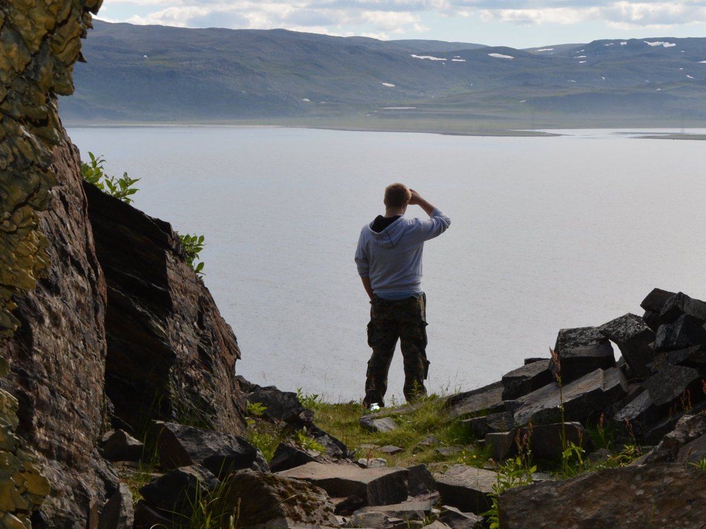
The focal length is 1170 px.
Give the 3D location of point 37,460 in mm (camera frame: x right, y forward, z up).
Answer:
(-1234, 4937, -771)

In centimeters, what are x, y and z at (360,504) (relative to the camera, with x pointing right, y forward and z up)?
(6, 728, -145)

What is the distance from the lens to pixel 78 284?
6.36 m

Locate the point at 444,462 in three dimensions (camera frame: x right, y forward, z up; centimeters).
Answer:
(74, 938, -156)

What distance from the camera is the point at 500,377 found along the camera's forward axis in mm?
12268

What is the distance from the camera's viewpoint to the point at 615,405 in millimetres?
9378

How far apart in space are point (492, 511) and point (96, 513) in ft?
8.07

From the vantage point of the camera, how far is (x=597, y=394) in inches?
369

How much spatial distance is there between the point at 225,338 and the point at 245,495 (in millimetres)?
2836

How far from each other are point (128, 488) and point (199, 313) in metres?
2.47

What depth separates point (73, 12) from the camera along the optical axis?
4.02 metres

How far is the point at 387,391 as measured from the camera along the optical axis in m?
12.6

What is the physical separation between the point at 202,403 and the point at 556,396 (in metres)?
3.28

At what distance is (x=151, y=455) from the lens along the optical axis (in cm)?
726

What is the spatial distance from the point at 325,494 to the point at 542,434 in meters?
2.37

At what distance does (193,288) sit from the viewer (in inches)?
349

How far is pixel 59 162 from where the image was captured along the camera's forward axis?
6.70 m
